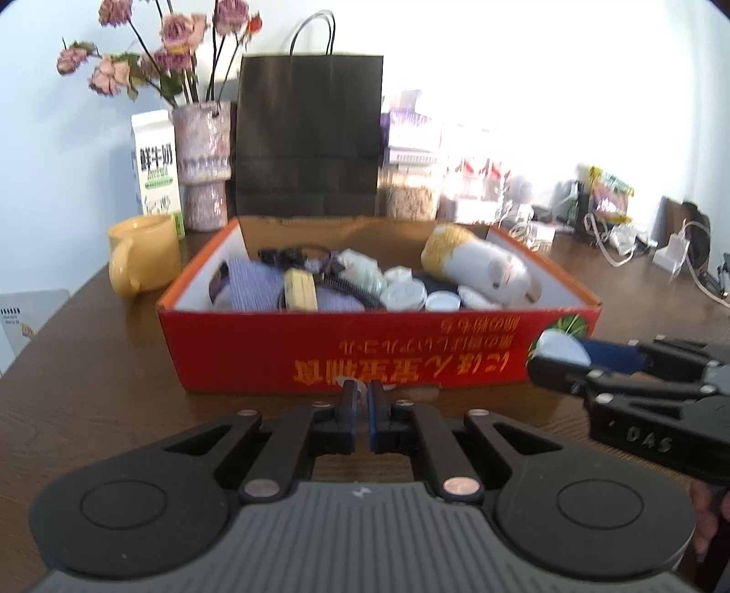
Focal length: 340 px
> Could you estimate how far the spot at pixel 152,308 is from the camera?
32.5 cm.
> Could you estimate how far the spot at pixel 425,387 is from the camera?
24.2 cm.
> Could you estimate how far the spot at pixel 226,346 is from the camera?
20.1 cm.
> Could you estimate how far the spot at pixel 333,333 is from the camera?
20.2 cm.
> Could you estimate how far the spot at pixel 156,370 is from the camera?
24.1 cm.
